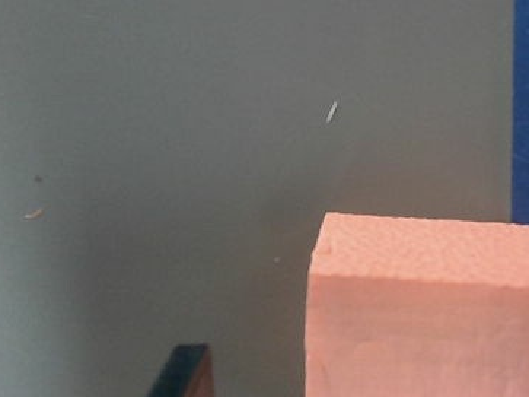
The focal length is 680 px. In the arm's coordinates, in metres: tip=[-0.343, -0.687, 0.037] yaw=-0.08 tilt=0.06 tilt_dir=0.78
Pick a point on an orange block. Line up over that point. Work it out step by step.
Orange block: at (452, 329)
Where the gripper would land: (415, 362)
Offset right in the image ≈ 0.006 m
Offset up in the image ≈ 0.016 m
Image right, in the arm's axes = (cos(yaw), sin(yaw)) = (cos(-0.08), sin(-0.08)) = (0.997, -0.080)
Image up, in the arm's axes = (-sin(yaw), cos(yaw)) = (0.080, 0.997)
Move = offset right × image right + offset up × image up = 0.006 × (0.997, -0.080) + 0.016 × (0.080, 0.997) = (0.007, 0.015) m
New position = tip + move = (-0.343, -0.687) + (0.007, 0.015) = (-0.336, -0.672) m
Distance to move = √(0.007² + 0.015²) = 0.017 m
Lined up already (within 0.02 m)? 0.017 < 0.02, so yes
